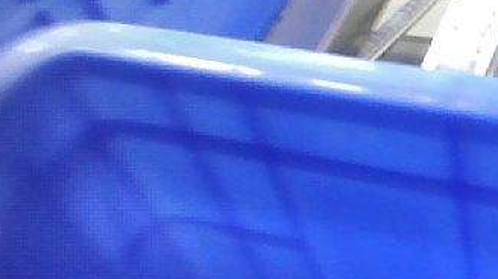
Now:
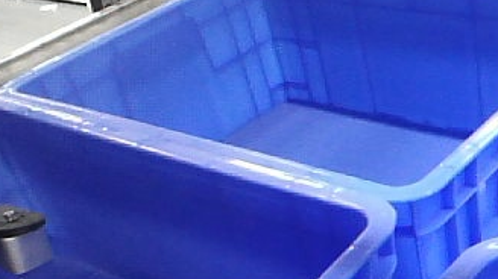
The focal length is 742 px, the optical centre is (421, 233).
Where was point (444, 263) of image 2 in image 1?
hidden
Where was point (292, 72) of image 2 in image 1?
out of view
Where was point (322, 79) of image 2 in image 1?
out of view
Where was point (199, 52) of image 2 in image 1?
out of view
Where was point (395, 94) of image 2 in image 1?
out of view
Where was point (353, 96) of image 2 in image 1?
out of view
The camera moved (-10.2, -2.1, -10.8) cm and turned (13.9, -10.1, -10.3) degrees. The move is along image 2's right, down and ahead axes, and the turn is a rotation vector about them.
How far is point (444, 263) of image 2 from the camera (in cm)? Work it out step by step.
Same point in image 1: hidden, so can't triangulate
Depth by eye: about 45.2 cm
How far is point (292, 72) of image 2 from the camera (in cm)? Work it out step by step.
Same point in image 1: out of view, so can't triangulate
Depth by eye: about 83.1 cm
